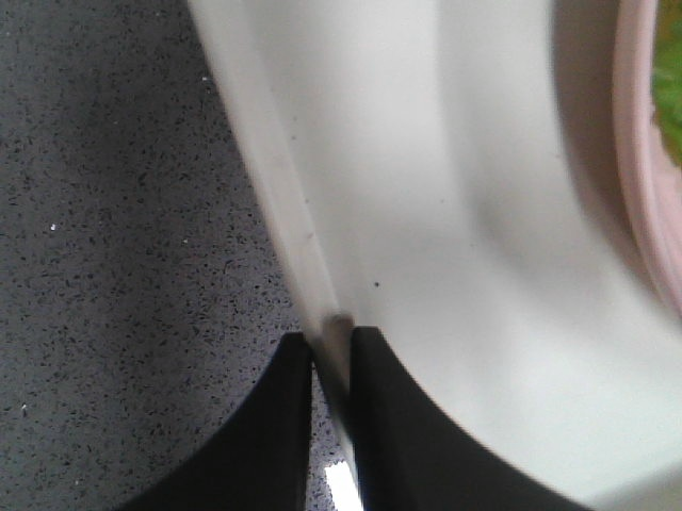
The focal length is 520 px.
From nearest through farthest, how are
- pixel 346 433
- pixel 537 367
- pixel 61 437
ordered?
1. pixel 346 433
2. pixel 537 367
3. pixel 61 437

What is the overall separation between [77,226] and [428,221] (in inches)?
7.41

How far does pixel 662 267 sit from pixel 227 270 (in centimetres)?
18.3

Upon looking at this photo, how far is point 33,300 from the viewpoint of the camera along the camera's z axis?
0.251m

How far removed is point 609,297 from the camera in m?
0.142

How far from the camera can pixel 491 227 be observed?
136mm

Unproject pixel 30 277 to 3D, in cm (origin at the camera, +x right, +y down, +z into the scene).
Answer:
(-14.2, 2.3, 25.1)

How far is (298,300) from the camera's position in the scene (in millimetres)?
147

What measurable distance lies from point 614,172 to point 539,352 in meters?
0.051

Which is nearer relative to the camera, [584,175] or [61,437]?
[584,175]

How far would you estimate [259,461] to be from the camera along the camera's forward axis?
68 mm

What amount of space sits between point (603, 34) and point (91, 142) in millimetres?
221

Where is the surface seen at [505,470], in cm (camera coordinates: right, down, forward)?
(2.3, 3.1, 6.9)

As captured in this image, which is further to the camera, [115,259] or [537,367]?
[115,259]

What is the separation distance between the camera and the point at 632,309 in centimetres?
14.3

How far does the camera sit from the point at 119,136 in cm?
25.5

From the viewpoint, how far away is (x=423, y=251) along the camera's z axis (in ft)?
0.443

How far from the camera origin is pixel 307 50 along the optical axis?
12.5cm

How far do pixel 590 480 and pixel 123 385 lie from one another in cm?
20.0

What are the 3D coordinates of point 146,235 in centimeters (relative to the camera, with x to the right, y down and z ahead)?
(-8.8, 0.3, 25.4)

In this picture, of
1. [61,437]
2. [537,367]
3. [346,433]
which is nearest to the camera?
[346,433]

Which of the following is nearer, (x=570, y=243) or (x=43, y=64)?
(x=570, y=243)

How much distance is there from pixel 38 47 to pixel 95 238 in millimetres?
96
